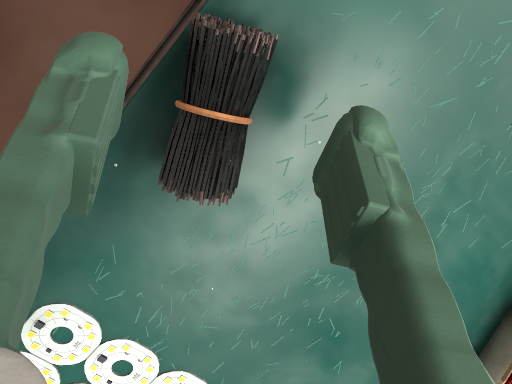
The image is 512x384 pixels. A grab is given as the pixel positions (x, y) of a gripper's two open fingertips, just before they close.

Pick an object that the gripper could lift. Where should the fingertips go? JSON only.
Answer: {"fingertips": [[141, 89], [279, 121]]}

